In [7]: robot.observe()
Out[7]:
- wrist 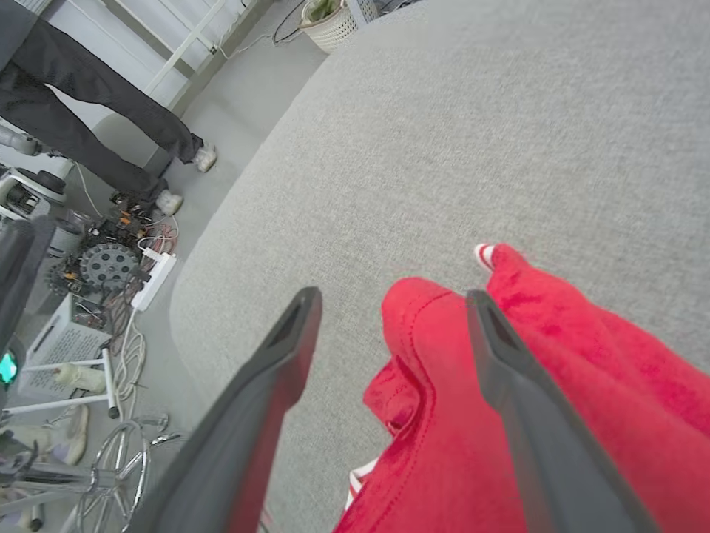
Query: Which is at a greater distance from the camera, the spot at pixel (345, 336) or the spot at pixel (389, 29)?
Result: the spot at pixel (389, 29)
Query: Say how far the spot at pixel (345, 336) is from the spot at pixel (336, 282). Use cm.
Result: ~4.5cm
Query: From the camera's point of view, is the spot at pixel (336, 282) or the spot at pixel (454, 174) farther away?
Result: the spot at pixel (336, 282)
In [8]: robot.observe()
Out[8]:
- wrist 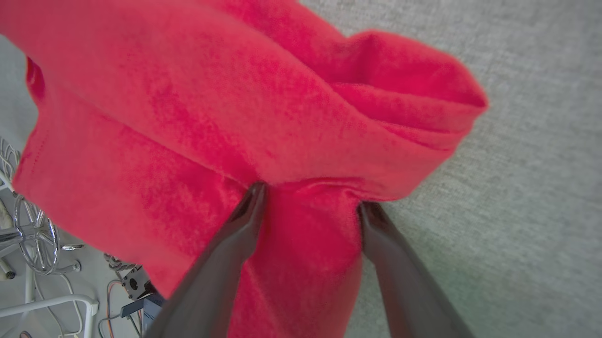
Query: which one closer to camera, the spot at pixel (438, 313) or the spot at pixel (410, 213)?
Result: the spot at pixel (438, 313)
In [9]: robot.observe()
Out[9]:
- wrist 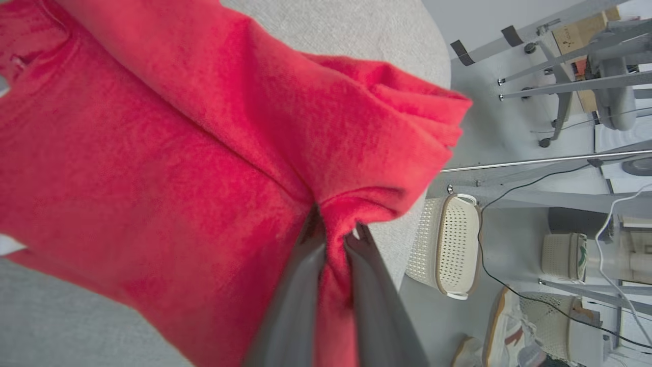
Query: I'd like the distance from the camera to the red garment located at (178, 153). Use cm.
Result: ~11.3cm
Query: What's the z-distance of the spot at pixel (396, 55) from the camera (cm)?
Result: ~26.5cm
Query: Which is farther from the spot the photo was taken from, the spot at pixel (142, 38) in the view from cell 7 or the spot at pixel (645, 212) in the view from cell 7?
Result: the spot at pixel (142, 38) in the view from cell 7
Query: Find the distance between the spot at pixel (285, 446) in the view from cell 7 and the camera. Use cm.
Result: ~25.1cm
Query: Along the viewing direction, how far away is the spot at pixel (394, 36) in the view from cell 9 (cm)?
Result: ~26.5cm
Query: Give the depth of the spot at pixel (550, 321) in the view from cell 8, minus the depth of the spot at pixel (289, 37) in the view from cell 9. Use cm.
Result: -12.1cm
